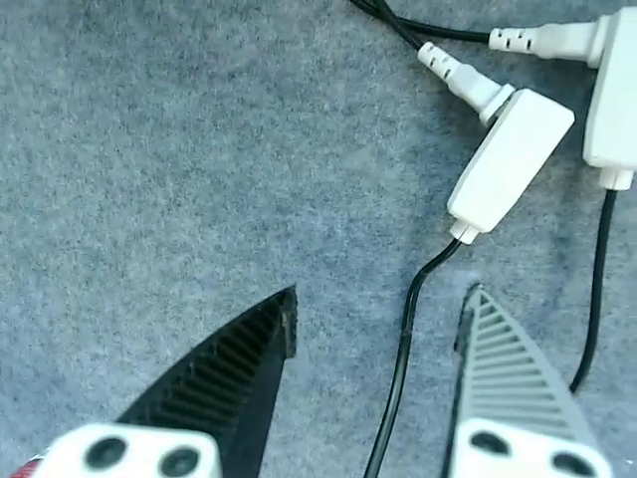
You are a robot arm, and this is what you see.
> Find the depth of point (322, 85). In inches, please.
Looks like 8.6 in.
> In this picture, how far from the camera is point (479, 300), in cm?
I'd say 12.2 cm.
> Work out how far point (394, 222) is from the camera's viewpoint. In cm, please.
Depth: 21.4 cm.
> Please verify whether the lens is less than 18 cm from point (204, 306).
No
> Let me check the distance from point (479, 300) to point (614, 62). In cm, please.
About 9.5 cm.
